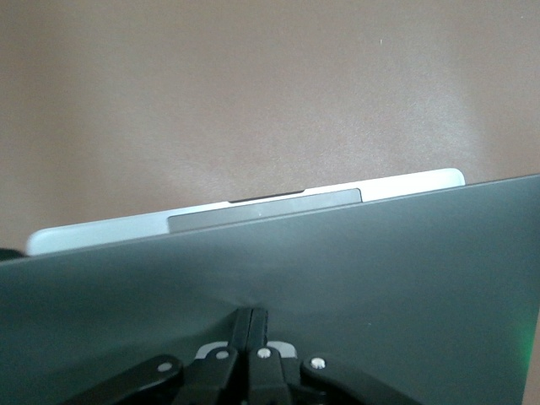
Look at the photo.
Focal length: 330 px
Q: How far is point (60, 305) to the lid seen at (337, 278) (cm)?
A: 12.8 centimetres
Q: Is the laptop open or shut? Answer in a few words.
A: It is open.
Q: Report the depth value at the lid seen at (337, 278). I need it in cm.
A: 15.9 centimetres
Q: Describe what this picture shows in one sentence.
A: A black gripper is at the bottom of the view, in front of a large dark grey panel that looks like a laptop's lid, with a silver edge showing beyond it against a plain brown surface.
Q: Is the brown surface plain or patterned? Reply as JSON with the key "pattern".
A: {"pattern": "plain"}
